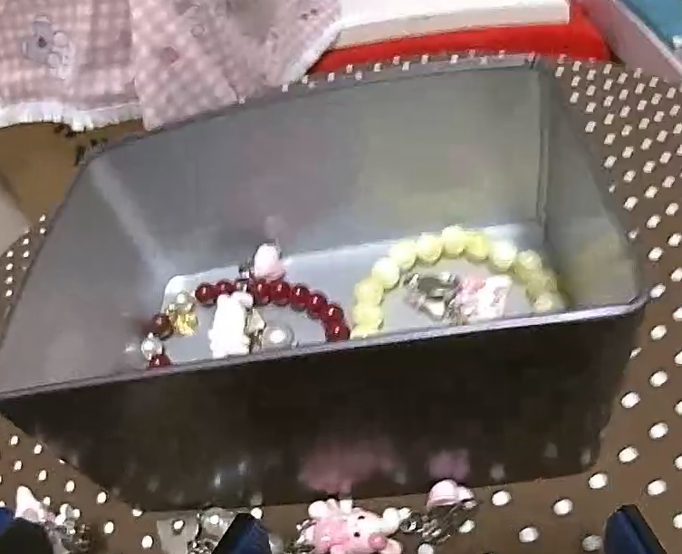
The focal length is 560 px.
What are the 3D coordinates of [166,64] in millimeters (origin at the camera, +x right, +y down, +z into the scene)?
(-247, -300, 716)

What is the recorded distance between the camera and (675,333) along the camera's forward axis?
152 mm

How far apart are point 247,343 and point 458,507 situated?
8.6 cm

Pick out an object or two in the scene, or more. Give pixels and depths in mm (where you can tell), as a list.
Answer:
- yellow bead bracelet (441, 253)
- silver metal tin (350, 405): 107 mm
- red bead bracelet (296, 300)

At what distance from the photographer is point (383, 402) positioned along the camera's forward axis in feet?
0.347

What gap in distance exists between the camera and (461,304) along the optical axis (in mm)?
171

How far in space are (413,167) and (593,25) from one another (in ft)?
4.072

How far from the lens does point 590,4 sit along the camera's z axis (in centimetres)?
122.7

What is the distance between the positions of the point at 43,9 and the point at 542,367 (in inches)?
33.82

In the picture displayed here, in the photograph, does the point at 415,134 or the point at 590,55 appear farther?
the point at 590,55

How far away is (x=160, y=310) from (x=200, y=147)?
0.221 ft

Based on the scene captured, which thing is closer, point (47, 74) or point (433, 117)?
point (433, 117)

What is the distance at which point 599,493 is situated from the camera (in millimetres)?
126

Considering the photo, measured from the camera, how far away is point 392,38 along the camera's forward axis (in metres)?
1.166

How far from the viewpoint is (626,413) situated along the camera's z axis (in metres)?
0.139

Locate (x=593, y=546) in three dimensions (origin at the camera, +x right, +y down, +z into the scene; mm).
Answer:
(62, 66, 117)

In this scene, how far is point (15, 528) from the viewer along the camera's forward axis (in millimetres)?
122

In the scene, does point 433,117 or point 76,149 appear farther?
point 76,149
